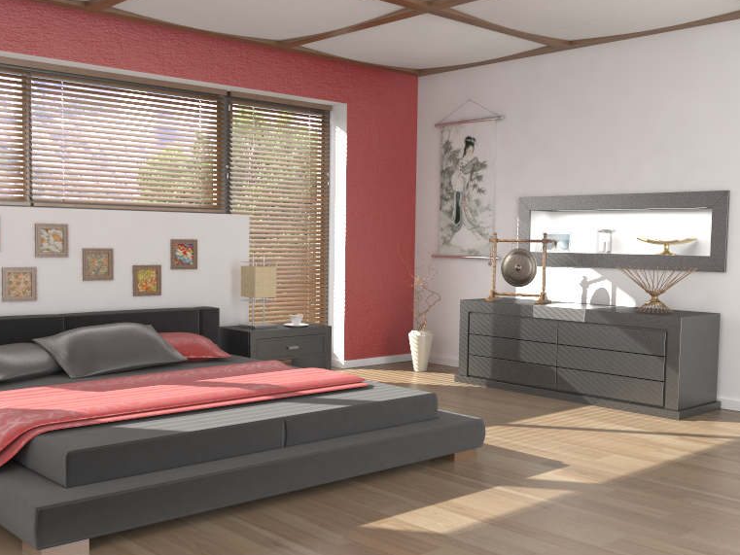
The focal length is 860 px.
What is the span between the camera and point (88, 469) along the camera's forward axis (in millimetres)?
2909

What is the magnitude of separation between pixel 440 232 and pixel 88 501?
4800mm

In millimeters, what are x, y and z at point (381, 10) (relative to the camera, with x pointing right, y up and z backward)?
(67, 1562, -5098)

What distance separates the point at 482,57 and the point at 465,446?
3282 millimetres

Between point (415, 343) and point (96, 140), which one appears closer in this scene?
point (96, 140)

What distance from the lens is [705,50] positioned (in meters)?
5.55

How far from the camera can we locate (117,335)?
4.66 m

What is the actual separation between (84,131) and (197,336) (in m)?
1.57

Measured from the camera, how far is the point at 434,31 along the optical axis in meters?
5.51

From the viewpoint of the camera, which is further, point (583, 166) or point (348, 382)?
point (583, 166)

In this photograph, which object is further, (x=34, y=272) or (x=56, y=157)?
(x=56, y=157)

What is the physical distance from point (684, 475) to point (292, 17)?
3277 mm

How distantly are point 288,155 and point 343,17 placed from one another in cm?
169

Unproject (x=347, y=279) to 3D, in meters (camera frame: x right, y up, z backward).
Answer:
(-0.18, -0.02, -6.91)

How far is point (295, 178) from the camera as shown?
673cm

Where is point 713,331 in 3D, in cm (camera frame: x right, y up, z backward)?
(212, -34, -538)

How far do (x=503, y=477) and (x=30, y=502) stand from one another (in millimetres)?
1991

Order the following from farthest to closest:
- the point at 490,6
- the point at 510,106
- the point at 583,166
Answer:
the point at 510,106, the point at 583,166, the point at 490,6

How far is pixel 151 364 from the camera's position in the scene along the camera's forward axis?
467 cm

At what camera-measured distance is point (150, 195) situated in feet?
19.5

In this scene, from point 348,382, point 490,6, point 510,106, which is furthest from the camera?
point 510,106

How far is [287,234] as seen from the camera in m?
6.78

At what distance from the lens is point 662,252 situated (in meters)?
5.89
